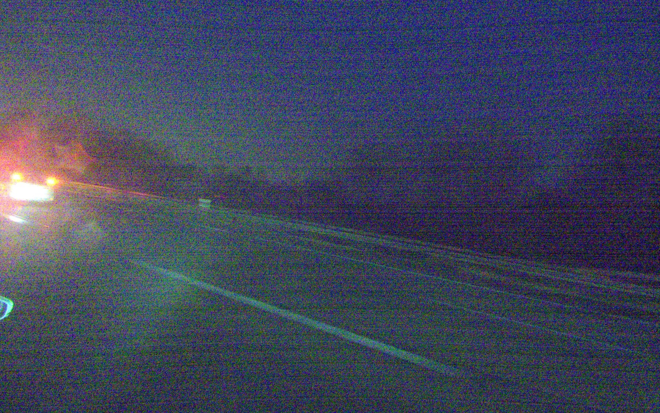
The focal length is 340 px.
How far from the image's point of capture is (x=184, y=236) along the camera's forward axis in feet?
38.6

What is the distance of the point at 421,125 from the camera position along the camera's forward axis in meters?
1.45

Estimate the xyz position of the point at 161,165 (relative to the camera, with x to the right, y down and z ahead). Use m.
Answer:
(-20.85, -5.89, 41.46)

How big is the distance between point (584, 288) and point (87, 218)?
19.3 m

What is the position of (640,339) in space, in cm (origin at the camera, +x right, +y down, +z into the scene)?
(618, 238, 677)

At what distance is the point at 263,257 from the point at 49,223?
6226 mm

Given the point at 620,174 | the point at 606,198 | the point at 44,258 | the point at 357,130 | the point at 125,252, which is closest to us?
the point at 357,130

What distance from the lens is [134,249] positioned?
8.08 metres

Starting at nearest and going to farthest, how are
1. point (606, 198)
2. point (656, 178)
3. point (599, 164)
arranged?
point (656, 178) → point (606, 198) → point (599, 164)

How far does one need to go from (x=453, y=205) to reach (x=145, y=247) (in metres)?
16.7

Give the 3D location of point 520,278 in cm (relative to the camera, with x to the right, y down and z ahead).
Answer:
(773, 248, 1387)

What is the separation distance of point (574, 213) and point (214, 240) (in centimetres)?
2012

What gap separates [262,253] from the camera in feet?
35.3

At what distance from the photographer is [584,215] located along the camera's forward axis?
1921 centimetres

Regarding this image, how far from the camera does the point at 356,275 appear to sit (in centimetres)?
935

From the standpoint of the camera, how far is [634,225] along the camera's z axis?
1858 cm

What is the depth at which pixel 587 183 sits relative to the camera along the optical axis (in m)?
21.9

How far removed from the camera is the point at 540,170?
81.2 ft

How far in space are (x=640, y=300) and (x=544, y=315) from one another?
719cm

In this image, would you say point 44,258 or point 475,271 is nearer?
point 44,258

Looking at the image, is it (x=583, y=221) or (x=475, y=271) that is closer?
(x=475, y=271)

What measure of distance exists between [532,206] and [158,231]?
2004cm
